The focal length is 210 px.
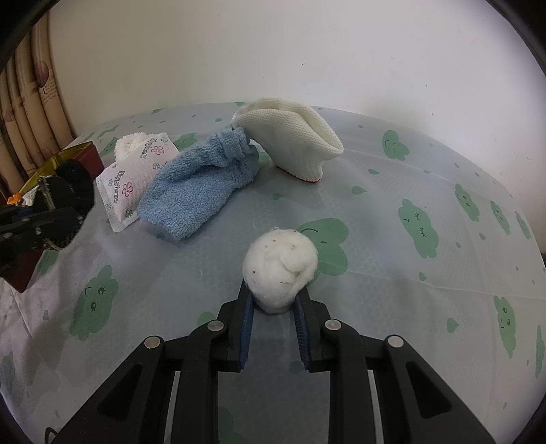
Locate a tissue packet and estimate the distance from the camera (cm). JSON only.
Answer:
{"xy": [133, 181], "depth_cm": 16.6}

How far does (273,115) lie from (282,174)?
76mm

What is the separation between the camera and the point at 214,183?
15.4 cm

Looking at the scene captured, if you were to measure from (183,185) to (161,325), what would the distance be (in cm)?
10.0

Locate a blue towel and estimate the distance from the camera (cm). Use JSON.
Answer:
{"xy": [198, 184], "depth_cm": 14.7}

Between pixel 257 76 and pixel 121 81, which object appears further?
pixel 121 81

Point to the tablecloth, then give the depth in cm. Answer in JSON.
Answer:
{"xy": [410, 222], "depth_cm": 15.5}

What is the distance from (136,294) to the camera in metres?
0.120

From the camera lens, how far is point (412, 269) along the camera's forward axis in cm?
12.6

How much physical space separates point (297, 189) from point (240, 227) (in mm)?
64

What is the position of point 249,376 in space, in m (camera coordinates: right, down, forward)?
(-0.012, 0.076, 0.090)

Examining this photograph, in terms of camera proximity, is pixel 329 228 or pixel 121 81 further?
pixel 121 81

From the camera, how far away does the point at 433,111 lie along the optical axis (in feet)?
0.718

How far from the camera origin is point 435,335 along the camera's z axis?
0.304 ft

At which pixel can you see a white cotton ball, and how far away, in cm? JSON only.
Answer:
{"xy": [280, 270], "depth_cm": 9.5}

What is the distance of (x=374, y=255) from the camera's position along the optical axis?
13.5 centimetres

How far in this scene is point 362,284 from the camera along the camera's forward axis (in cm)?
12.2

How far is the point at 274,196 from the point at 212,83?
1.024ft

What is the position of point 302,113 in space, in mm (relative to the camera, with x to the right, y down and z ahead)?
(20, -75, 118)

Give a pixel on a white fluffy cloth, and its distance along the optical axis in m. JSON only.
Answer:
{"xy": [128, 143], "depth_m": 0.181}

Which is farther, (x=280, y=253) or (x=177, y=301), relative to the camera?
(x=177, y=301)

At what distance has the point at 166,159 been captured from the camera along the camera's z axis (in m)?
0.183

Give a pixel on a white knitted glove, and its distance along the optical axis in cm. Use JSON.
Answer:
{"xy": [290, 143], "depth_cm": 13.2}
